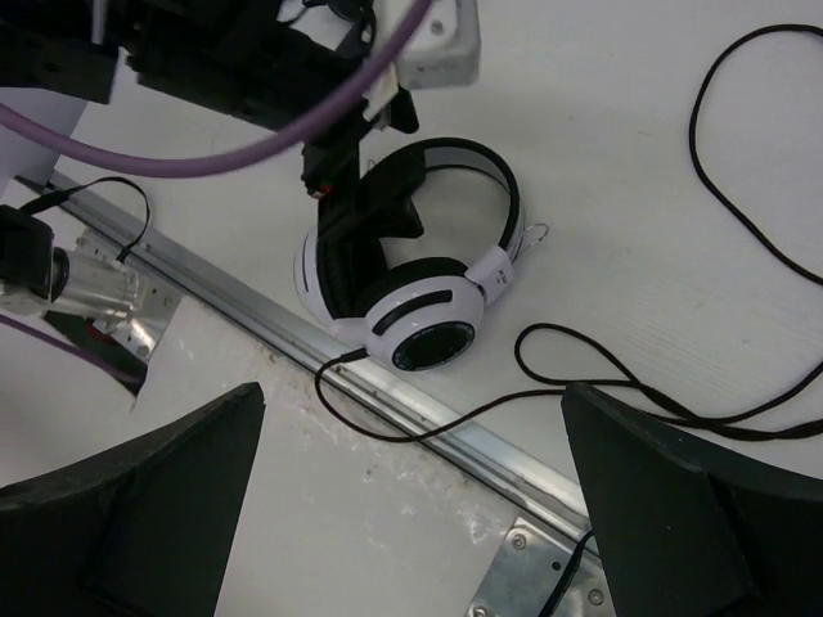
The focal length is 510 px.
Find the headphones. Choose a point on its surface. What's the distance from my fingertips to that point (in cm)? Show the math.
Where the fingertips would meet: at (411, 391), depth ≈ 14.9 cm
Headphones: at (416, 314), depth ≈ 35.2 cm
Forward = object depth - fingertip depth = 35.2 - 14.9 = 20.3 cm
Right of the fingertips ≈ 0.1 cm
Down from the fingertips ≈ -2.2 cm
Total distance = √(forward² + right² + down²) = √(20.3² + 0.1² + (-2.2)²) = 20.4 cm
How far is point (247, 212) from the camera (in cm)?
54.4
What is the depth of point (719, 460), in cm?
8.5
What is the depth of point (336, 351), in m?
0.471
